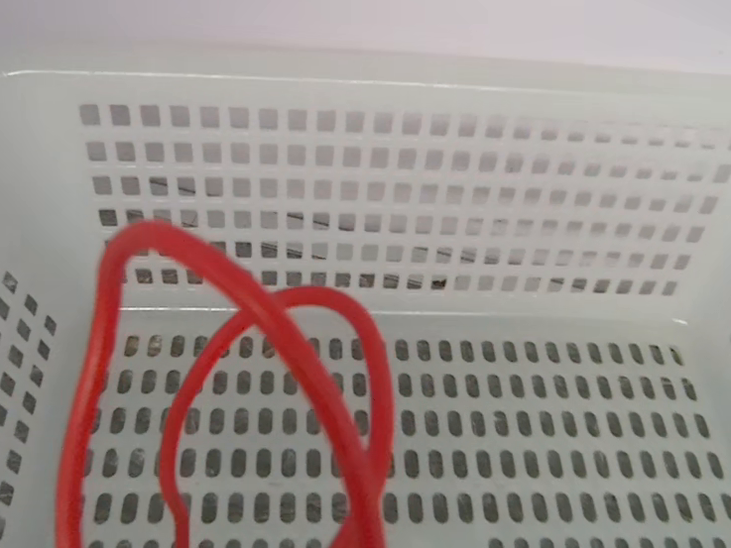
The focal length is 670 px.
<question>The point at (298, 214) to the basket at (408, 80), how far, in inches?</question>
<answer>3in</answer>
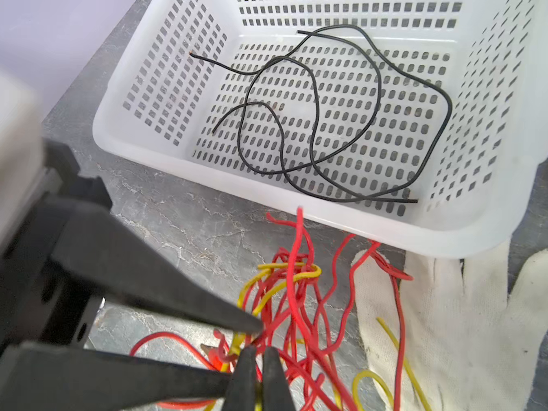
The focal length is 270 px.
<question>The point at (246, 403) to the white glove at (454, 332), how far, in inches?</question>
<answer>8in</answer>
